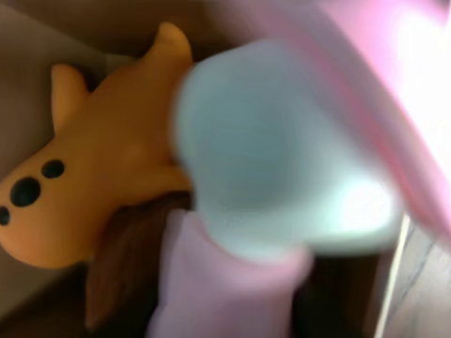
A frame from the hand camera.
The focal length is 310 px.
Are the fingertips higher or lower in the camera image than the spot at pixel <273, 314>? The fingertips are higher in the camera image.
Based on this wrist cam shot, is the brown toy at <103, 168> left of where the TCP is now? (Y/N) Y
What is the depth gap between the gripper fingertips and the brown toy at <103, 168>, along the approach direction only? 0.064 m more.
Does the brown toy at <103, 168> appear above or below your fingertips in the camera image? In the camera image, the brown toy at <103, 168> is above the fingertips.
